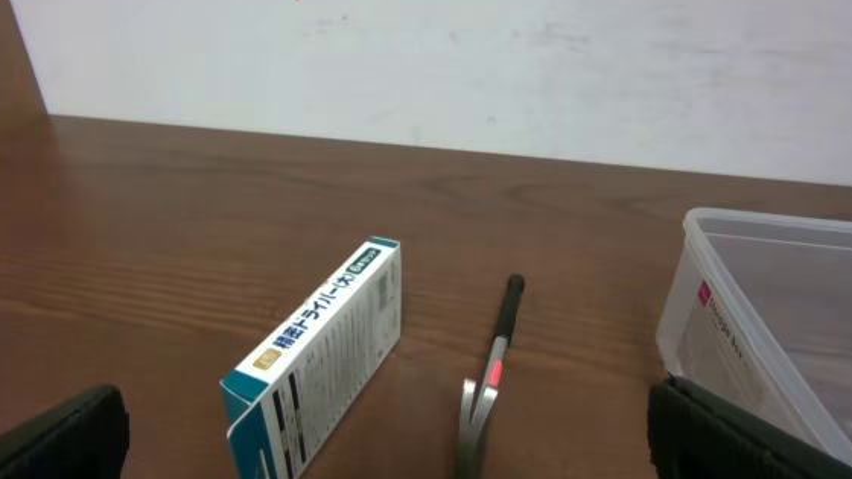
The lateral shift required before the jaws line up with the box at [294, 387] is 4.9 centimeters left.
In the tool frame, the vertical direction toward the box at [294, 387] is down.
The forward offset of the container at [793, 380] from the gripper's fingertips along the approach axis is 7.7 centimeters.
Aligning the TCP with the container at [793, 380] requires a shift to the right.
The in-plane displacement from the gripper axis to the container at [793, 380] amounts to 15.5 centimeters right and 6.6 centimeters down.
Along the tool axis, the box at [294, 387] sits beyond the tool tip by 10.1 centimeters.
